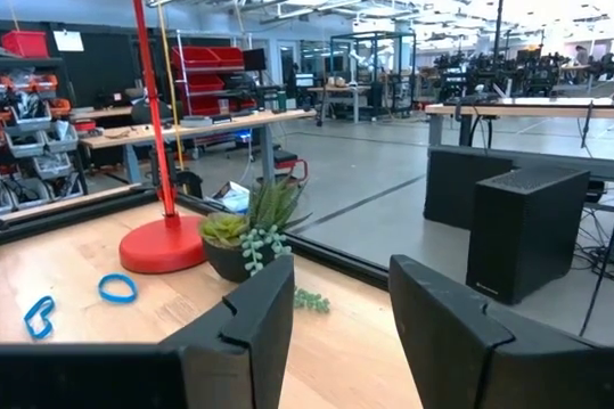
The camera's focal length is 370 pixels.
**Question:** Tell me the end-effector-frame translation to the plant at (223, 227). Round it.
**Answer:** 11 centimetres left / 12 centimetres down / 30 centimetres forward.

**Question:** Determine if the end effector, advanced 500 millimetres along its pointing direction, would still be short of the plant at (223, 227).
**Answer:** No.

